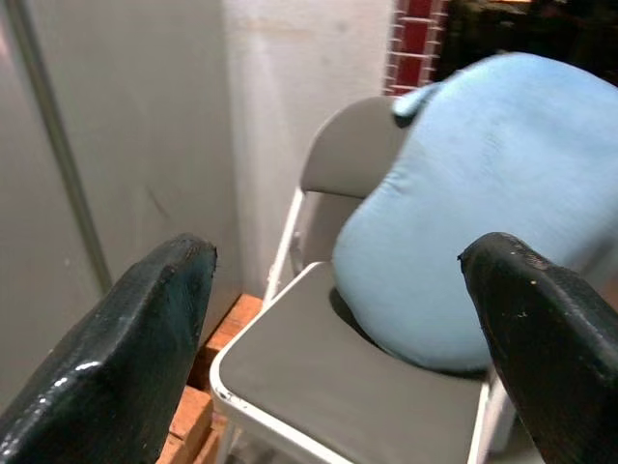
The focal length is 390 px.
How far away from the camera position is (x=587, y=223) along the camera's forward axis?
46.7 centimetres

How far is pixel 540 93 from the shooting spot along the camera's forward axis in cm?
50.9

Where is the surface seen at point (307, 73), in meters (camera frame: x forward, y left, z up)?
(0.783, -0.001, 0.309)

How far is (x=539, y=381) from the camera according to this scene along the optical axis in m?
0.072

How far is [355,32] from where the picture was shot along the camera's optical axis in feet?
2.295

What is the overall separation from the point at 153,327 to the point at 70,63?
0.504 metres

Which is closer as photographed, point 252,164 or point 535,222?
point 535,222

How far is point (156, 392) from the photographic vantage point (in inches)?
2.74

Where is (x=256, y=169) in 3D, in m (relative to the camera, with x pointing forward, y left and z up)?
(0.909, 0.119, 0.134)

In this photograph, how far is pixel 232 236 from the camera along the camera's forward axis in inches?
37.45

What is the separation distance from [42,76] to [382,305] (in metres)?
0.525

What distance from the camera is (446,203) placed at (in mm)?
547

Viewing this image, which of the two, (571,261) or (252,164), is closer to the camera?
(571,261)

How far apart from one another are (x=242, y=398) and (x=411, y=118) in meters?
0.501

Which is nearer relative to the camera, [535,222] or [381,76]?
[535,222]

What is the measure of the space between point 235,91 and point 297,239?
34.5 centimetres

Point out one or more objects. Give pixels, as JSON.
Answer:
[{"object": "chair", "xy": [338, 377]}]

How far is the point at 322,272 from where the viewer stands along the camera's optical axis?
84.4cm
